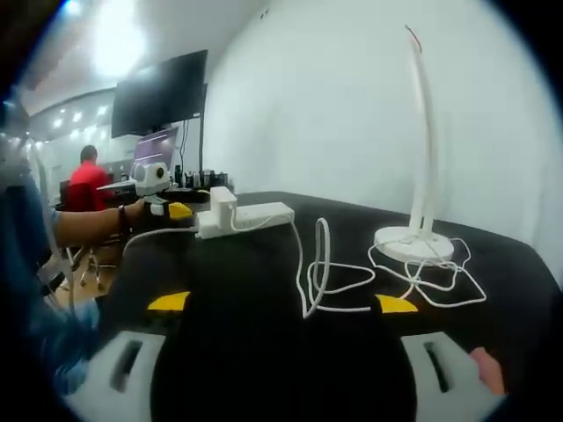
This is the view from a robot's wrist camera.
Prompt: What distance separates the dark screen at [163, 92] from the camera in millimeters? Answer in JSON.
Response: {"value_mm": 608}

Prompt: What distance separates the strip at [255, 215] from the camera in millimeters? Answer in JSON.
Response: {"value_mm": 349}

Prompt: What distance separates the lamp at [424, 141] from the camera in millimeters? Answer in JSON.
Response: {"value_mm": 209}

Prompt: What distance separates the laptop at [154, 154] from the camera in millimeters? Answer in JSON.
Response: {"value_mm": 715}

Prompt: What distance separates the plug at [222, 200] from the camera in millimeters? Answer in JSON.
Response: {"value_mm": 268}

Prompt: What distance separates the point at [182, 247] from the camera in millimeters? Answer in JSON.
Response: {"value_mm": 259}

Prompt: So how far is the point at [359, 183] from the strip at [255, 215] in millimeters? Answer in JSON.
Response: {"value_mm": 457}

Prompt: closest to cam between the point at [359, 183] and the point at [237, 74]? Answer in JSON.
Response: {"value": "point at [359, 183]"}

